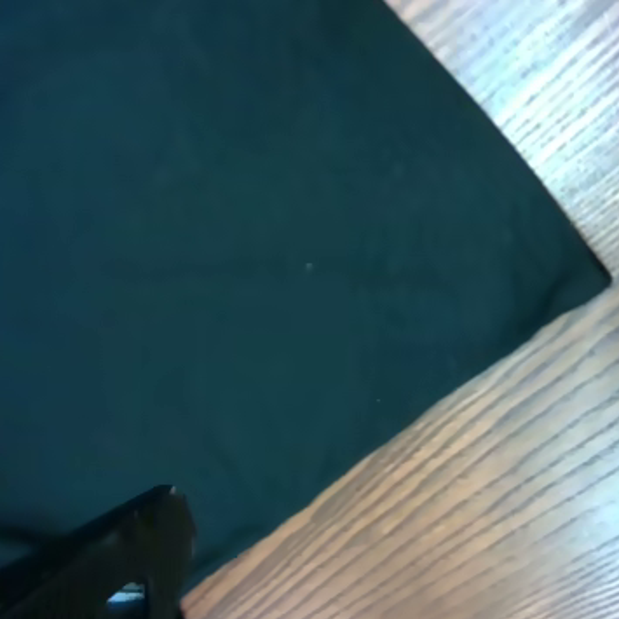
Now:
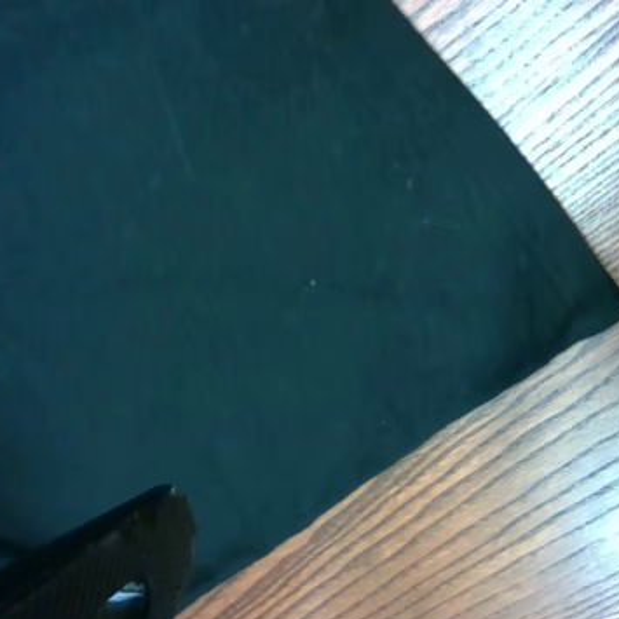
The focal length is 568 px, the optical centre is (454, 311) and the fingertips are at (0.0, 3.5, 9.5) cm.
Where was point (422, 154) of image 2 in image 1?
[411, 140]
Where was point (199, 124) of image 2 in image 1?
[198, 120]
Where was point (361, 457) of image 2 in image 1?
[358, 435]
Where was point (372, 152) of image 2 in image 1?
[363, 141]
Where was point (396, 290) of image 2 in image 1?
[389, 271]
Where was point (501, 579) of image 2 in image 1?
[495, 553]
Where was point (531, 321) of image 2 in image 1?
[517, 296]
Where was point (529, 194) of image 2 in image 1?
[512, 174]
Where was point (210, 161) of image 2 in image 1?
[208, 155]
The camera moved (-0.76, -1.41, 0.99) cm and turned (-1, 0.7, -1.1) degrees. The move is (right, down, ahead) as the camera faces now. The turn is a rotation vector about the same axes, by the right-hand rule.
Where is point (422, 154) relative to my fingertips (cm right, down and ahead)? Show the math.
Same point in image 1: (411, 140)
Lens distortion: small
With the camera's turn undone = (411, 140) rotated by (1, -0.7, 1.1) degrees = (407, 128)
Shift in y = 128 - 154 = -26 px
Pixels from centre = 128 - 311 = -183 px
Depth = (focal length · move down - pixels from centre · move ahead) / shift = (568 · (-1.41) - (-183) · 0.99) / (-26) = (-800.88 - (-181.17)) / (-26) = -619.71 / (-26) = 23.8 cm
Right of the camera = (x - centre x) · depth / focal length = (422 - 454) · 23.8 / 568 = -1.3 cm
Down from the camera = (y - centre y) · depth / focal length = (154 - 311) · 23.8 / 568 = -6.6 cm
Offset = (right, down, depth) - fingertips = (-1.3, -6.6, 23.8) - (0.0, 3.5, 9.5) = (-1.3, -10.1, 14.3) cm
Between the fingers? no
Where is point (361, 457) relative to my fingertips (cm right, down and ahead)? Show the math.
Same point in image 1: (358, 435)
Lens distortion: small
With the camera's turn undone = (358, 435) rotated by (1, -0.7, 1.1) degrees = (349, 423)
Shift in y = 423 - 457 = -34 px
Pixels from centre = 423 - 311 = 112 px
Depth = (focal length · move down - pixels from centre · move ahead) / shift = (568 · (-1.41) - 112 · 0.99) / (-34) = (-800.88 - 110.88) / (-34) = -911.76 / (-34) = 26.8 cm
Right of the camera = (x - centre x) · depth / focal length = (361 - 454) · 26.8 / 568 = -4.4 cm
Down from the camera = (y - centre y) · depth / focal length = (457 - 311) · 26.8 / 568 = 6.9 cm
Offset = (right, down, depth) - fingertips = (-4.4, 6.9, 26.8) - (0.0, 3.5, 9.5) = (-4.4, 3.4, 17.3) cm
Between the fingers? no
